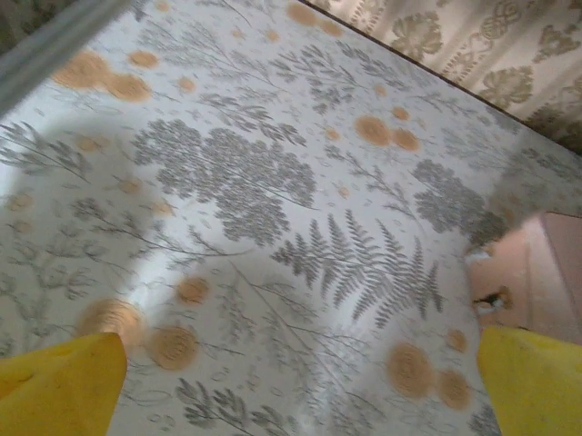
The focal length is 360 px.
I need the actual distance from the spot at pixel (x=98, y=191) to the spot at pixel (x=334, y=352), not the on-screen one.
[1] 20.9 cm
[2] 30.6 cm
[1] 20.9 cm
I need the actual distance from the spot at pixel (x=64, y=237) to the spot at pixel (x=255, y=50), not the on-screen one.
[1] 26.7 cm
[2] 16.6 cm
[1] 26.7 cm
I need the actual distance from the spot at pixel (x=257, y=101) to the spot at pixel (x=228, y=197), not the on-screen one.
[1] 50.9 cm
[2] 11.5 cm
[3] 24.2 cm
[2] 11.5 cm
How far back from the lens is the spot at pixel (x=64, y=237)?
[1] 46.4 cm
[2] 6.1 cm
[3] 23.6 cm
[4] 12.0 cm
[3] 23.6 cm
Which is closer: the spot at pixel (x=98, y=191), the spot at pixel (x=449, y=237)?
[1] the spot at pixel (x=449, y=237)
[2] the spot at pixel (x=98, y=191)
[2] the spot at pixel (x=98, y=191)
